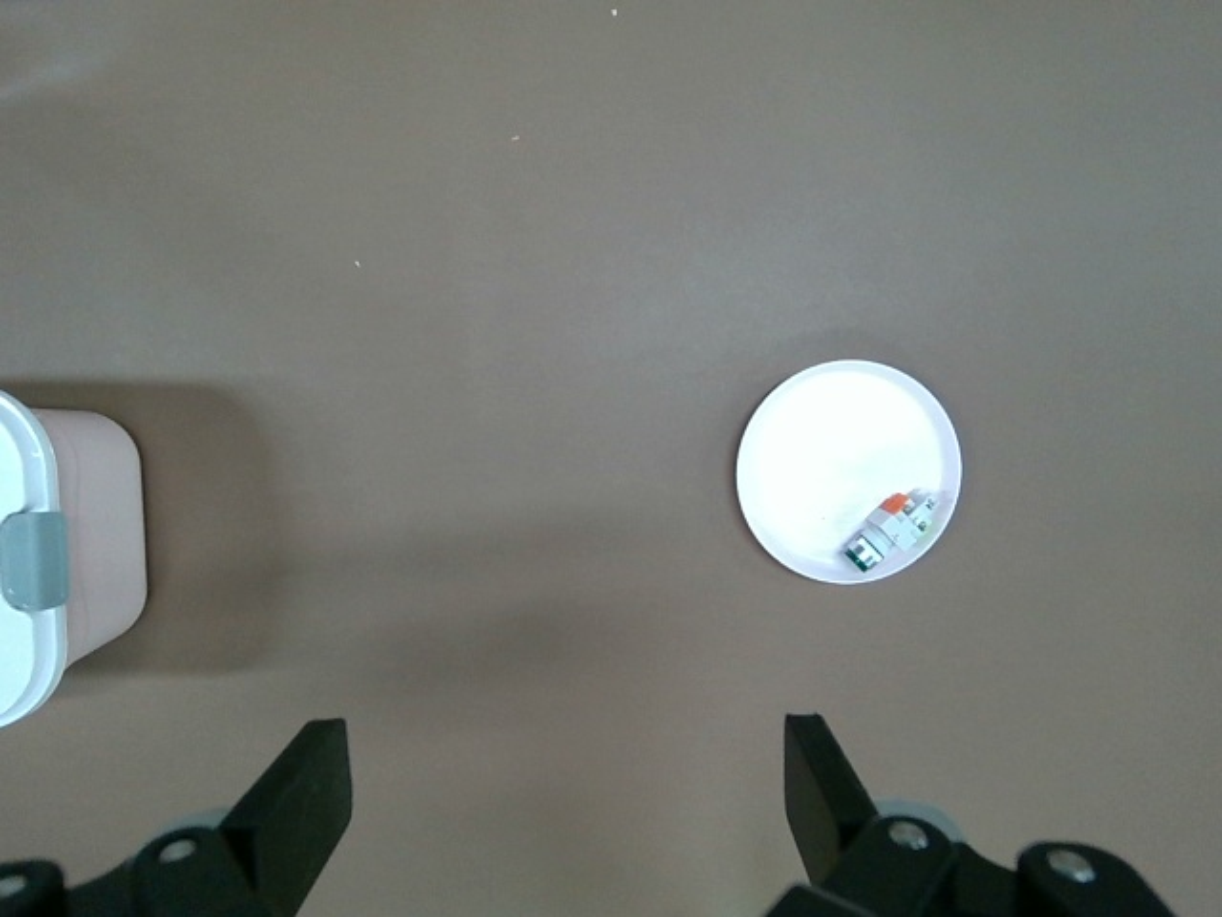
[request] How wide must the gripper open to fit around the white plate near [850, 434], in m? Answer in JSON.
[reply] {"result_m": 0.184}
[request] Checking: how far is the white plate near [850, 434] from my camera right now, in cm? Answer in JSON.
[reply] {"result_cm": 61.7}
